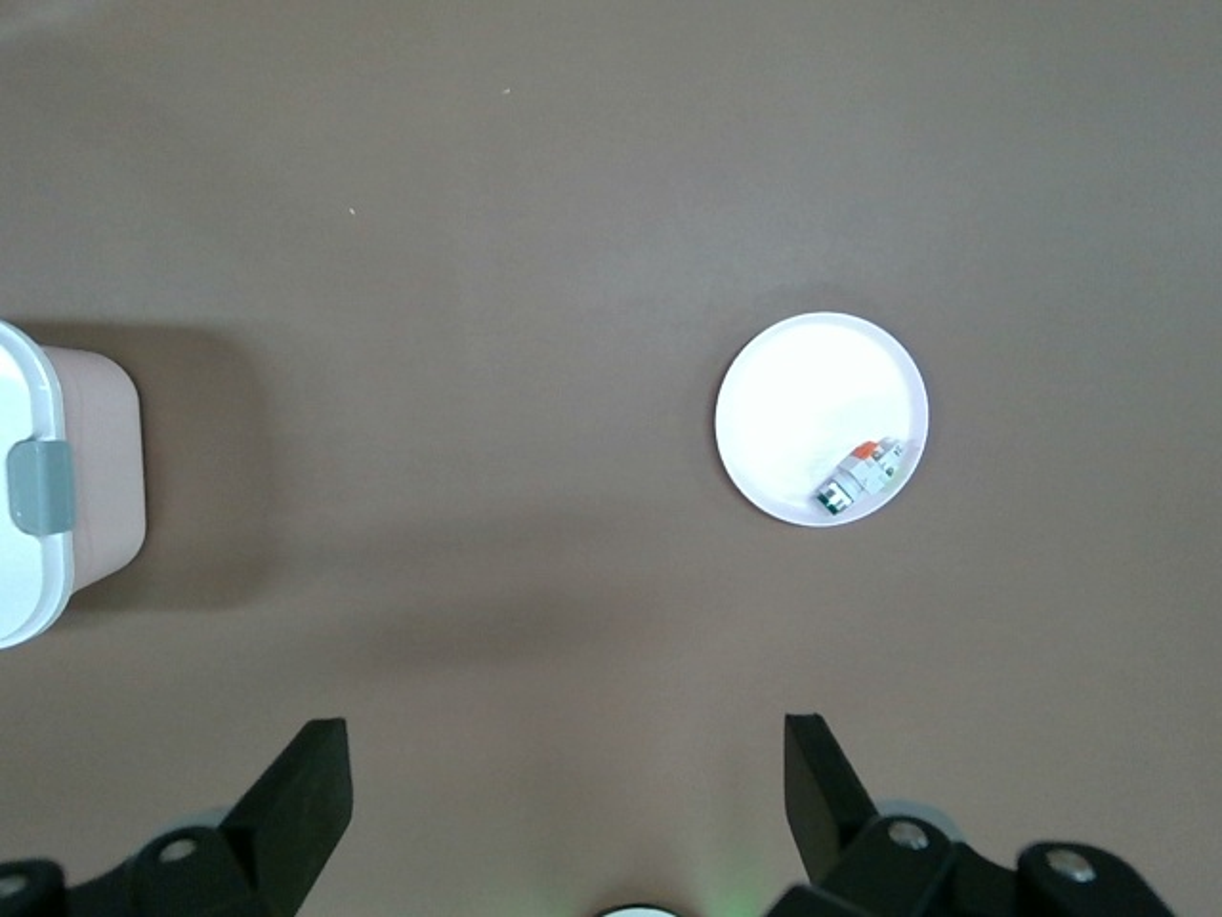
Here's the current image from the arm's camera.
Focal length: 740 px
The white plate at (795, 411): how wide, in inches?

7.3

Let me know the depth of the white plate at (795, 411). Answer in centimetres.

65.0

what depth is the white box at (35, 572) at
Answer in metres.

0.508

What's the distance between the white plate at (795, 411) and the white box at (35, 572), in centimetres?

59.1

